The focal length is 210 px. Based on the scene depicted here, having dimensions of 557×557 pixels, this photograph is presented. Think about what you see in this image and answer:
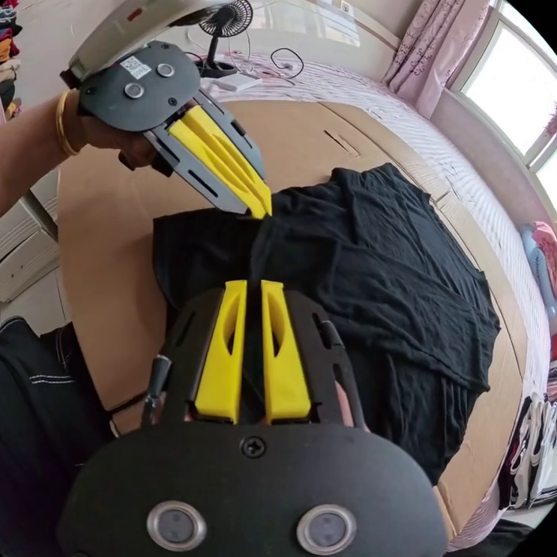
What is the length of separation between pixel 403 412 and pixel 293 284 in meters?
0.23

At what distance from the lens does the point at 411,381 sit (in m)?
0.24

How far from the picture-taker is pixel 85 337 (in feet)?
0.56

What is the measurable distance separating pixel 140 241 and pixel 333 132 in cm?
58.7

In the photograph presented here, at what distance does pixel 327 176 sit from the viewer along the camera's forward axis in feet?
1.30

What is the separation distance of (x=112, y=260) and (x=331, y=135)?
1.982ft

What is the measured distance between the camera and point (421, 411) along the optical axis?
22.5cm

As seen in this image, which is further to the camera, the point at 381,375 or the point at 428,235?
the point at 428,235

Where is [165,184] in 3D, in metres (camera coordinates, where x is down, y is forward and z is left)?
(-0.152, 0.284, 0.176)

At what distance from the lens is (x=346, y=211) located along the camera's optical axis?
1.111 feet

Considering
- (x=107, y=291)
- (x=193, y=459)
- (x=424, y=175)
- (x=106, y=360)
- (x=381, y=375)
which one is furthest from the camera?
(x=424, y=175)

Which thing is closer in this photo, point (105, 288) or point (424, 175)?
point (105, 288)

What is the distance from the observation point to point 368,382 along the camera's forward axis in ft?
0.75

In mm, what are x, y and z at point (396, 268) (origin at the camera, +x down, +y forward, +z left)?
(-17, 316, -193)

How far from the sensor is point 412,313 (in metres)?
0.28

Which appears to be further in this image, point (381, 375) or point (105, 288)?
point (381, 375)

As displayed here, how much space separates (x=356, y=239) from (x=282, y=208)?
0.402ft

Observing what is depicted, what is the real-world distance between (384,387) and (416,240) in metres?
0.29

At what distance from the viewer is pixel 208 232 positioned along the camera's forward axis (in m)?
0.25

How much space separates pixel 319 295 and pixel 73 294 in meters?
0.32

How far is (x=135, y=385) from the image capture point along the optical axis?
0.17 m

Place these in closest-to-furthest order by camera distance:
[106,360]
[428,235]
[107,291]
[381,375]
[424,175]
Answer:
[106,360] < [107,291] < [381,375] < [428,235] < [424,175]

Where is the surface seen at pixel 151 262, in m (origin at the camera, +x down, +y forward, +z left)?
(-0.021, 0.231, 0.156)
